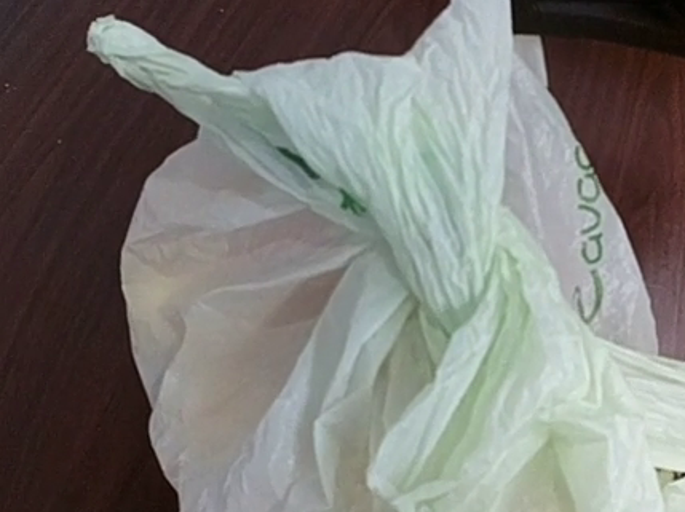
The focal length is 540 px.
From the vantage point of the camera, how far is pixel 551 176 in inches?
5.92

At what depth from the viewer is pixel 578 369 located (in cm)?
10.5

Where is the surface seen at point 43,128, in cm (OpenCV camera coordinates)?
(-21.8, -9.1, 34.4)

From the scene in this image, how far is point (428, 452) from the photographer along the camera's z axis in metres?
0.095

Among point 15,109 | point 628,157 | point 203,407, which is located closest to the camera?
point 203,407

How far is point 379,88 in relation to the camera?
0.117 meters

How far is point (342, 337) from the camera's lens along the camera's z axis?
0.391 ft

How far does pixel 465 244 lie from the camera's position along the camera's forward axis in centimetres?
10.6

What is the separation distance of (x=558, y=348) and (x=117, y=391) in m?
0.243

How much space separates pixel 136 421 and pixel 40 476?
0.073m

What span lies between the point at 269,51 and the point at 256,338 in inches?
10.04

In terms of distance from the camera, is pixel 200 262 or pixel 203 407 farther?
pixel 200 262

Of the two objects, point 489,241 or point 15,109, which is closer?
point 489,241

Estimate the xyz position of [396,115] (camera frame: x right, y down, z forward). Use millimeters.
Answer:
(11, -30, 113)

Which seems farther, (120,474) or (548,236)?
(120,474)

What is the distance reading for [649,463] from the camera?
101 mm

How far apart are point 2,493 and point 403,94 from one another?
0.310 metres

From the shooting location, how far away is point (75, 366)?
27.8 centimetres

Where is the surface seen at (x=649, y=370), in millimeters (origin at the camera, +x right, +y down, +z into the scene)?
(75, 28, 115)

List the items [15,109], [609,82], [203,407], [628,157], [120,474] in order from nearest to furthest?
[203,407]
[120,474]
[628,157]
[609,82]
[15,109]

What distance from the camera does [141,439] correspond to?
26.0 cm

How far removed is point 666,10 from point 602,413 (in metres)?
0.122

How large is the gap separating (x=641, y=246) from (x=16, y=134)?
427mm
